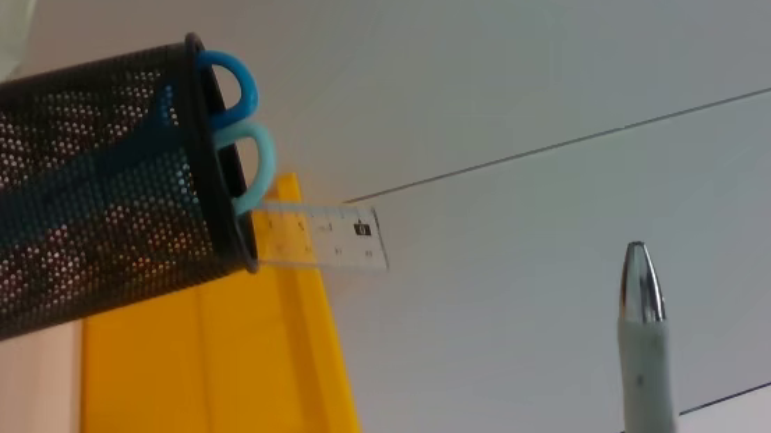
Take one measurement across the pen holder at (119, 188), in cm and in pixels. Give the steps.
Real size ≈ 7.4 cm
Edges: (72, 69), (133, 300)
Size in the image = √((133 - 72)² + (300 - 69)²) = 239 px
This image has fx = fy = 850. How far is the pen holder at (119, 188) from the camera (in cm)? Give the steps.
Depth = focal length × real size / size in the image = 850 × 7.4 / 239 = 26.3 cm
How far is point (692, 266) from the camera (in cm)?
67.1
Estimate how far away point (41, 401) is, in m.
0.35
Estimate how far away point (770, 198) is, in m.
0.64
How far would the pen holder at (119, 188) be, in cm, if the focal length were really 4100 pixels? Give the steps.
Depth = focal length × real size / size in the image = 4100 × 7.4 / 239 = 126.9 cm
